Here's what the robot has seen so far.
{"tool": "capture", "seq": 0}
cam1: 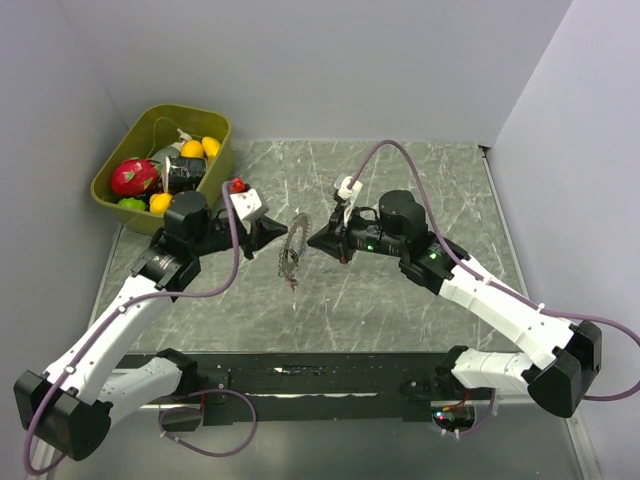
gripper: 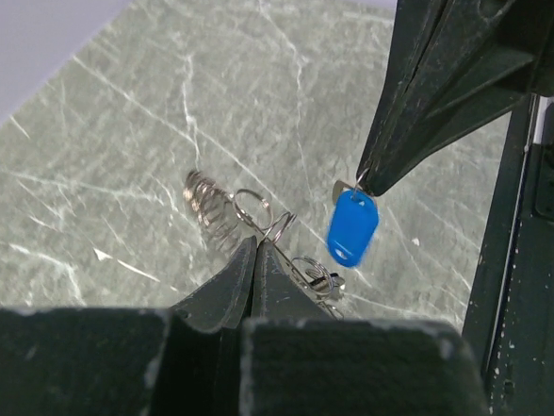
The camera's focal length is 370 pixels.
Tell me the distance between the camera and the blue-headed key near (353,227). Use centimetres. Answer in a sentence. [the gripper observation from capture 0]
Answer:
The blue-headed key near (353,227) lies at roughly 16.8 cm from the camera.
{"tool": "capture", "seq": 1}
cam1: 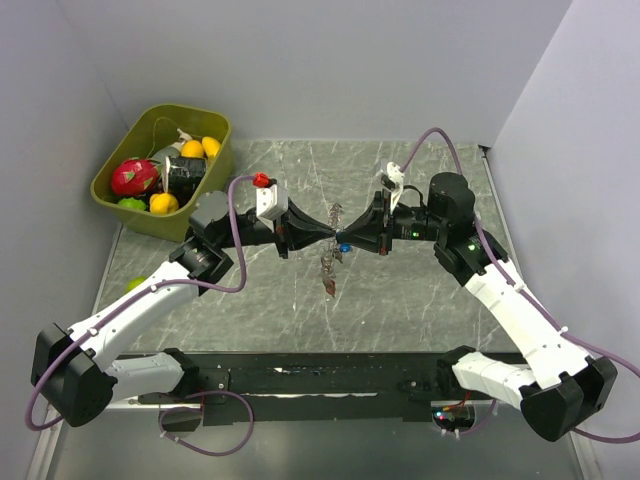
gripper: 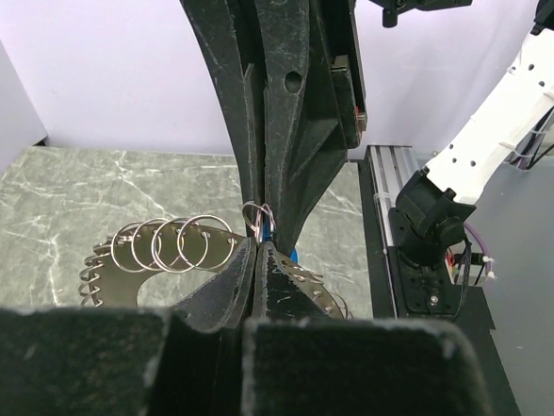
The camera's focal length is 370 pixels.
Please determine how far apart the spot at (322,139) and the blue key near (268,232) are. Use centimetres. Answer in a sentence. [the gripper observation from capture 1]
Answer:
The distance separating the spot at (322,139) and the blue key near (268,232) is roughly 5.5 cm.
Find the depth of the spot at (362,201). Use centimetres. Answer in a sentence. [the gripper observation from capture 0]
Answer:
From the lens, the spot at (362,201) is about 16.2 cm away.
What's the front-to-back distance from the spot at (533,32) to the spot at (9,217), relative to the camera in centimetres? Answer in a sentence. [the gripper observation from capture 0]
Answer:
From the camera, the spot at (9,217) is more distant than the spot at (533,32) by 35.4 cm.
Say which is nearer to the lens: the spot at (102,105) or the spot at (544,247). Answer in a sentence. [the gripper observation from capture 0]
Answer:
The spot at (102,105) and the spot at (544,247) differ in depth, and the closer of them is the spot at (544,247).
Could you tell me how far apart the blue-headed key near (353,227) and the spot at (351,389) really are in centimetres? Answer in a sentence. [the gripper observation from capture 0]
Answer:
The estimated distance from the spot at (351,389) to the blue-headed key near (353,227) is 14.1 cm.
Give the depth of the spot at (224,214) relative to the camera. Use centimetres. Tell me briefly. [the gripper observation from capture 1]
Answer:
The camera depth at the spot at (224,214) is 64.0 cm.
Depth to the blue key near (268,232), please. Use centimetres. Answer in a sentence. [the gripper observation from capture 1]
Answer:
The distance between the lens and the blue key near (268,232) is 16.1 cm.
